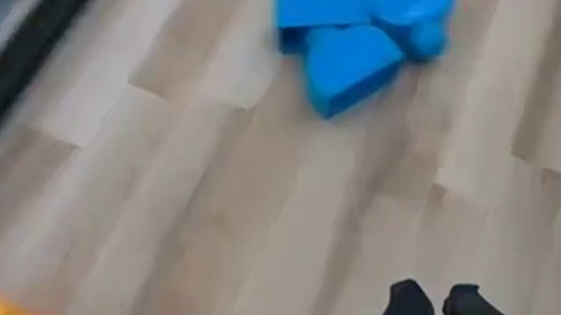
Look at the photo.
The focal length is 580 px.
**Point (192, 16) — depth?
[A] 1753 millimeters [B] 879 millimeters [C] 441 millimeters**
[C]

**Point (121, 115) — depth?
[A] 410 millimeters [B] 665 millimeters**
[A]

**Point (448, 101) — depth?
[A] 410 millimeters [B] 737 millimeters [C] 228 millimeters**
[A]

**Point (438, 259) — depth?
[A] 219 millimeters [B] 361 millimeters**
[B]

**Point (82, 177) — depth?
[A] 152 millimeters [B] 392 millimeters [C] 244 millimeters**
[B]

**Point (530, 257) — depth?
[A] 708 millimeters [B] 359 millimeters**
[B]

